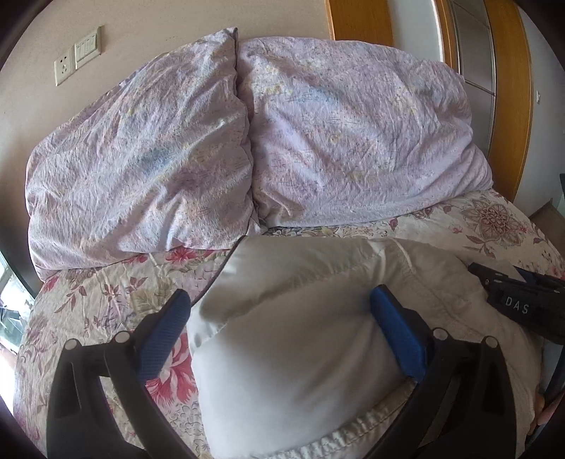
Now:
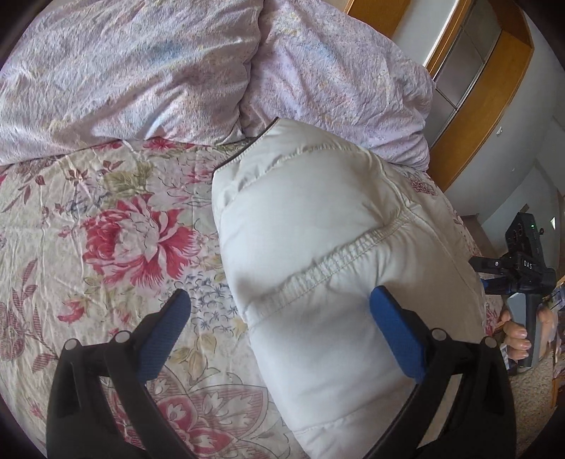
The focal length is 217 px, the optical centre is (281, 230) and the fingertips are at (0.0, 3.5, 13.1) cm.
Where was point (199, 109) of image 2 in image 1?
[203, 215]
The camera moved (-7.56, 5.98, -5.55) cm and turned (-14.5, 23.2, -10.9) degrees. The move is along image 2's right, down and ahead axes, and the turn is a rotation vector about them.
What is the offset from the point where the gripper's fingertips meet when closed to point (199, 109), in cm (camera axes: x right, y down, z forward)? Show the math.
In image 1: (203, 215)
Lens distortion: too large to triangulate
Depth ≈ 25.7 cm
Right of the camera ≈ -11.6 cm
Down from the camera ≈ -17.1 cm
From the fingertips = (right, down, depth) - fingertips = (-11.6, -17.1, 25.7) - (0.0, 3.5, 13.1) = (-11.6, -20.6, 12.6) cm
Between the fingers? no
